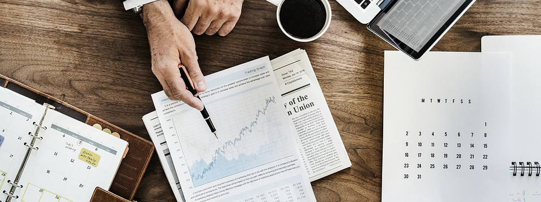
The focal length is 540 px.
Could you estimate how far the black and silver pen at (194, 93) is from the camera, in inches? About 35.3 inches from the camera.
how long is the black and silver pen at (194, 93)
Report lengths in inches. around 5.4 inches
